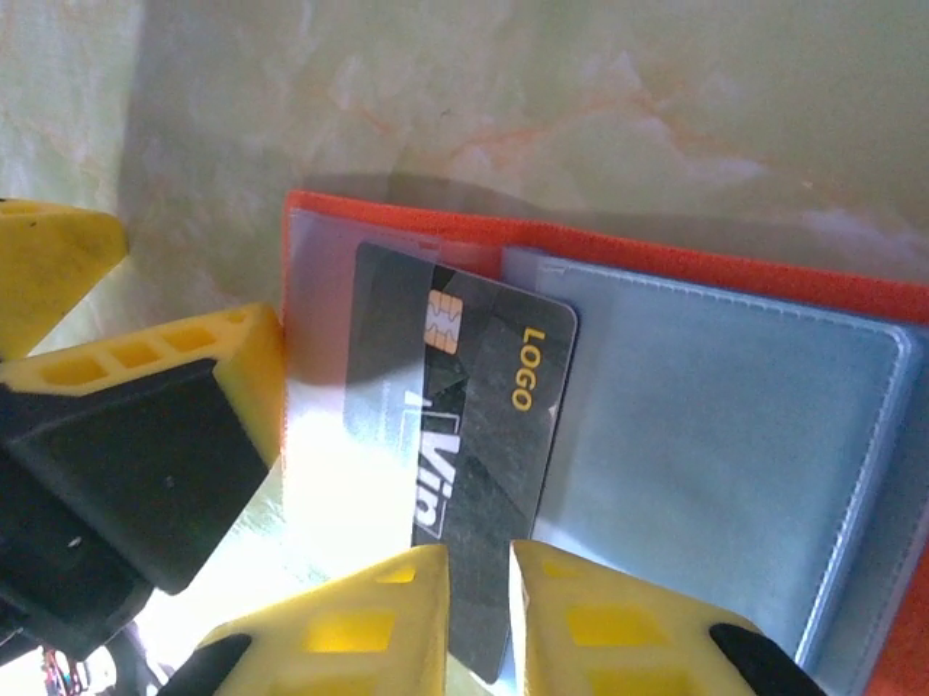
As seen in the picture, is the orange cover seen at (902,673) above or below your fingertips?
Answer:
Below.
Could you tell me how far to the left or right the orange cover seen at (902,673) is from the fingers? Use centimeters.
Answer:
Right 6.2 cm.
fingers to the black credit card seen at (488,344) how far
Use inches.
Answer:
Approximately 1.6 in.
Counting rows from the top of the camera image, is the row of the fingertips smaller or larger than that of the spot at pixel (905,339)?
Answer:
Larger.
